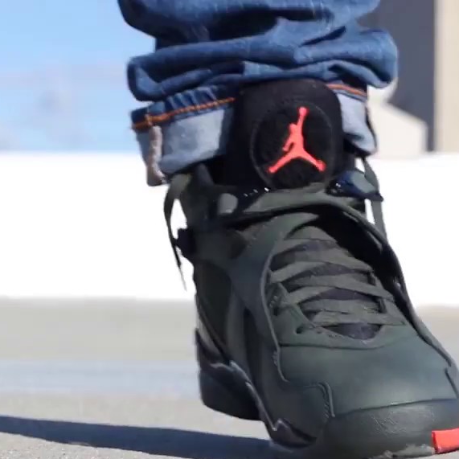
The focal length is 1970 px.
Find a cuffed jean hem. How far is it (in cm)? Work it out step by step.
Location: (210, 127)
Opposite edges: (137, 137), (366, 114)
Apparent size = √((366 − 137)² + (137 − 114)²) = 230 px
Real size ≈ 14.2 cm
Distance from the camera = focal length × real size / apparent size = 1970 × 14.2 / 230 = 121.6 cm
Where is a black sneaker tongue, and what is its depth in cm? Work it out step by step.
Location: (293, 161)
Opposite edges: (266, 83), (357, 338)
Apparent size = √((357 − 266)² + (338 − 83)²) = 271 px
Real size ≈ 16.2 cm
Distance from the camera = focal length × real size / apparent size = 1970 × 16.2 / 271 = 117.8 cm
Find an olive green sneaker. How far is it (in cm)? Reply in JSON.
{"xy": [309, 293], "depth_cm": 115.3}
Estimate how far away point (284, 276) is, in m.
1.160
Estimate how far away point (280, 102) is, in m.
1.176
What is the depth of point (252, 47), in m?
1.190
